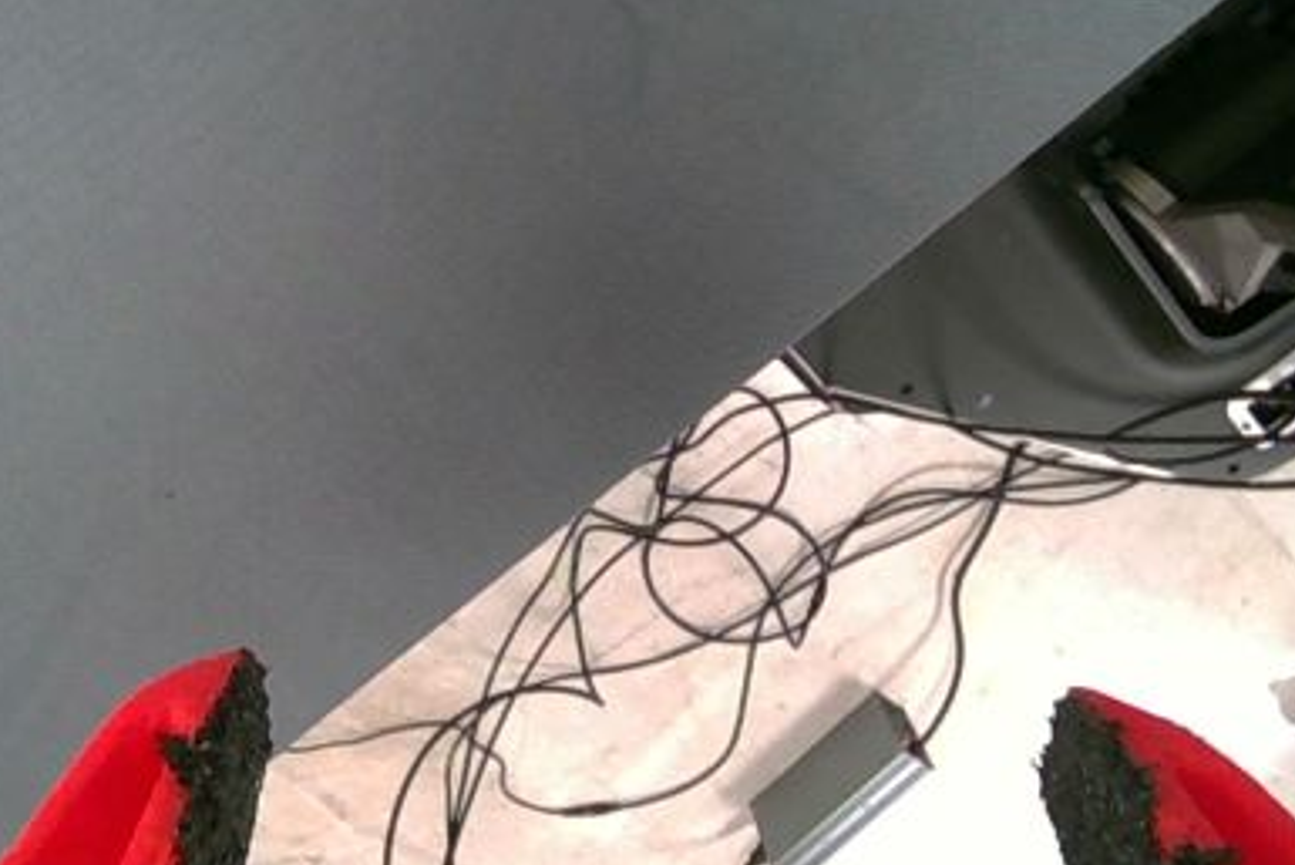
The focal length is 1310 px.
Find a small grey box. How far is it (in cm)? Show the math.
Location: (845, 779)
Endpoints: (763, 852), (909, 722)
Size in pixels = √((909 - 763)² + (852 - 722)²) = 195 px
True size ≈ 22.3 cm
Depth = focal length × true size / size in pixels = 1310 × 22.3 / 195 = 149.8 cm
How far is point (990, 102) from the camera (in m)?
0.233
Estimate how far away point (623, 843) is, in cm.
152.3
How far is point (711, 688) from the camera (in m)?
1.427
